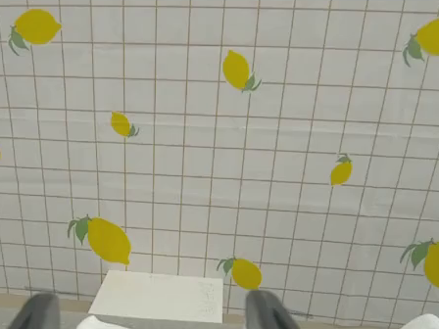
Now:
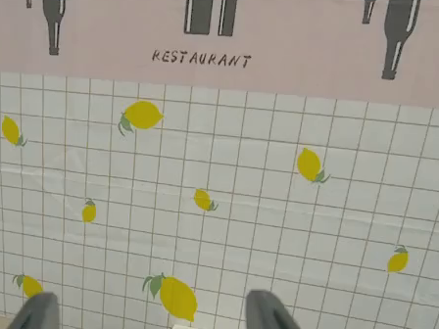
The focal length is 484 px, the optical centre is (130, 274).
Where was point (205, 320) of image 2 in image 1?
[141, 261]
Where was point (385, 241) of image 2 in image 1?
[326, 151]
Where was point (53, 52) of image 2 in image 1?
out of view
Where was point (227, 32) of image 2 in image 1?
out of view
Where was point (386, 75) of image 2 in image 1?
out of view
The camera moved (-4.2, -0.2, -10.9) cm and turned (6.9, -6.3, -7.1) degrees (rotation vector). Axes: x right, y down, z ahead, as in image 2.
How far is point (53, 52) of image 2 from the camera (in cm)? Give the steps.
In image 1: out of view, so can't triangulate
Estimated depth ≈ 92.5 cm
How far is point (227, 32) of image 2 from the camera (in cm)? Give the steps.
In image 1: out of view, so can't triangulate
Estimated depth ≈ 82.4 cm
